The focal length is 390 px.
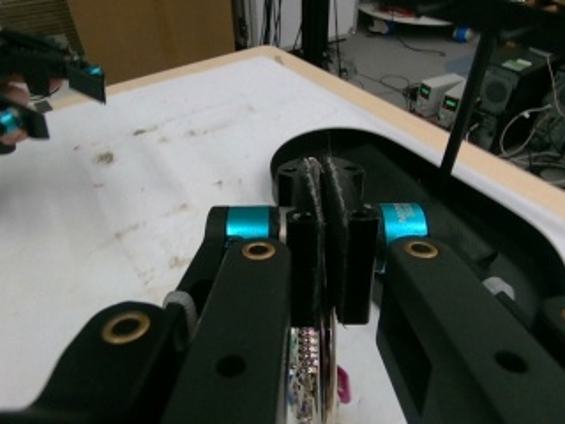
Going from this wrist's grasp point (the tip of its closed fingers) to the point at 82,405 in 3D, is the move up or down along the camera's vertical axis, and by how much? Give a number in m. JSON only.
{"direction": "down", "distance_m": 0.016}

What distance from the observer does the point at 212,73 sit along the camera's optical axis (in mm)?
661

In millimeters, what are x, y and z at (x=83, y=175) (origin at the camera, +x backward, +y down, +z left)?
(-447, -42, 231)

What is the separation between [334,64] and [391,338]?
2439 millimetres

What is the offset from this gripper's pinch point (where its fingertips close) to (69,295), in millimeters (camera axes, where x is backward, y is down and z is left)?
(-208, 64, 187)

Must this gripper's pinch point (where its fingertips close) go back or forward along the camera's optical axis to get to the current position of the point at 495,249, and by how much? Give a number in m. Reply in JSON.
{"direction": "forward", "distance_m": 0.205}

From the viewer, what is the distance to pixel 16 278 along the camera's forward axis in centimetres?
33.6

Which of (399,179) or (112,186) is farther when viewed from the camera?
(112,186)

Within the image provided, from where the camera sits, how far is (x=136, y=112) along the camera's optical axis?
0.561m

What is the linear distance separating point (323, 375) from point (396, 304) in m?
0.036

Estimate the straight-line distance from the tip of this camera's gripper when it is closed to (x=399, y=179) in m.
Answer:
0.304

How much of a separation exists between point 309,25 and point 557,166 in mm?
1101

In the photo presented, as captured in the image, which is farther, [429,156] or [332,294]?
[429,156]

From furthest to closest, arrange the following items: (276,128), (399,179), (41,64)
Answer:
(276,128)
(399,179)
(41,64)

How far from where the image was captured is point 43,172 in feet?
1.493

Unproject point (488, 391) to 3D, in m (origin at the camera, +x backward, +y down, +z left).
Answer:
(-0.045, 0.021, -0.024)

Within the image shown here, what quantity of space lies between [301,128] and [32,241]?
0.334 meters

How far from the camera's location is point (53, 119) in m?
0.553

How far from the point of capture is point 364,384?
26.0 cm

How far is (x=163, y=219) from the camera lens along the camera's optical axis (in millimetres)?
387

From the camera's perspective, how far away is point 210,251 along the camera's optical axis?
3.17 inches

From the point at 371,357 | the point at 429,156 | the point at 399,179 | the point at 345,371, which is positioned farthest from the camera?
the point at 429,156

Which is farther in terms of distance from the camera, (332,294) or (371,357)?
(371,357)

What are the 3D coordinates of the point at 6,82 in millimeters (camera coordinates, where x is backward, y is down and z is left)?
(-341, -116, 246)

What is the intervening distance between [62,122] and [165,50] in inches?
59.07

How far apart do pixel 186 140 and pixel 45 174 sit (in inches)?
6.66

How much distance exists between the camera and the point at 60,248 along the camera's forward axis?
0.362 metres
